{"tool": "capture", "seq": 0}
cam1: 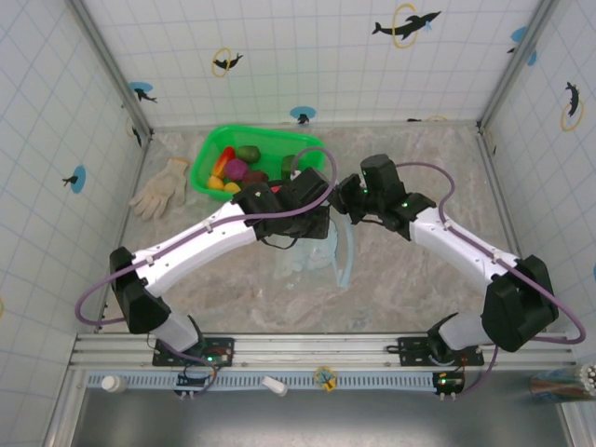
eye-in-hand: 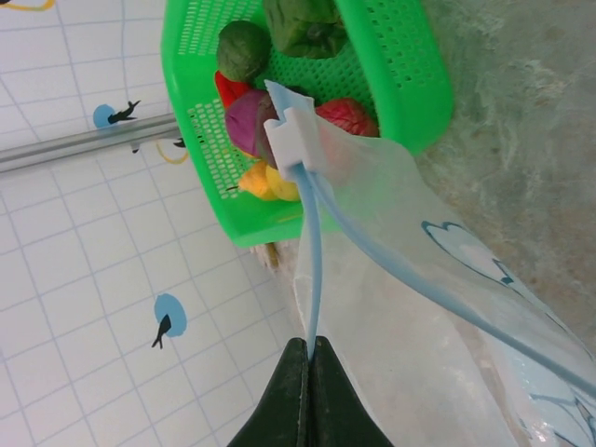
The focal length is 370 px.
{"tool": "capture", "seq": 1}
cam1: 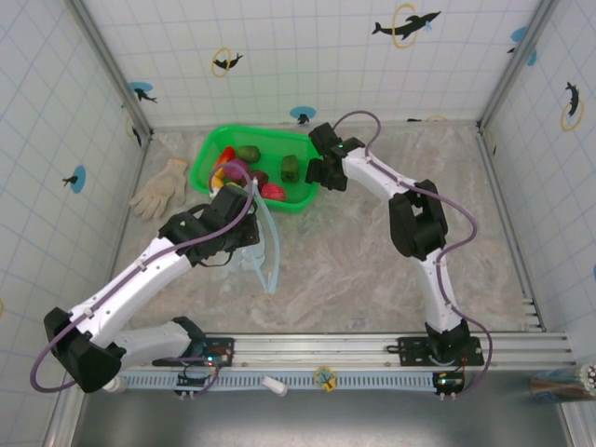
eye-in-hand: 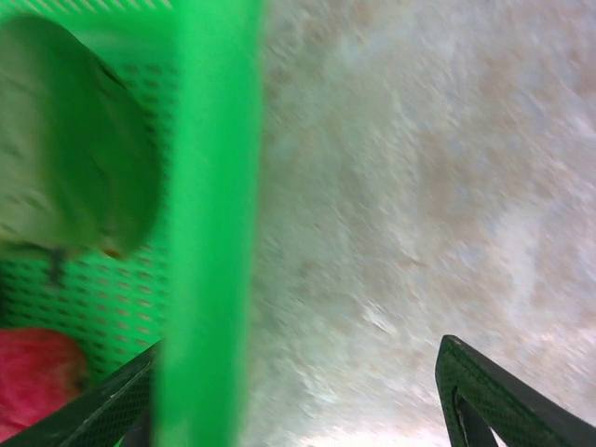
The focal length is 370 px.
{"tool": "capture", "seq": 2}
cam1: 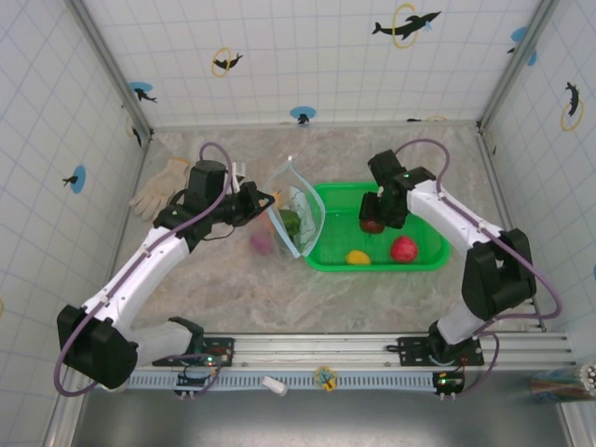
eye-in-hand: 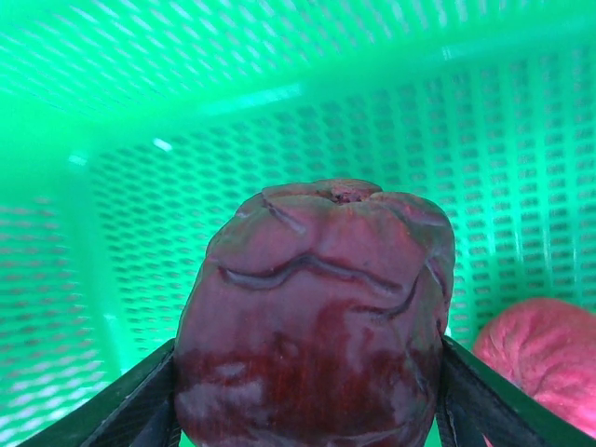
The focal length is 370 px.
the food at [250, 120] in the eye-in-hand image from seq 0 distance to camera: 390 mm.
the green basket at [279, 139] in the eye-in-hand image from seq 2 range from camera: 184 mm.
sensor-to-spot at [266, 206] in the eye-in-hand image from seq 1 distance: 156 mm.
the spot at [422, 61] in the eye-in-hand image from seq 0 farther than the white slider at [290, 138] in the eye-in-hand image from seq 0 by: 137 mm.
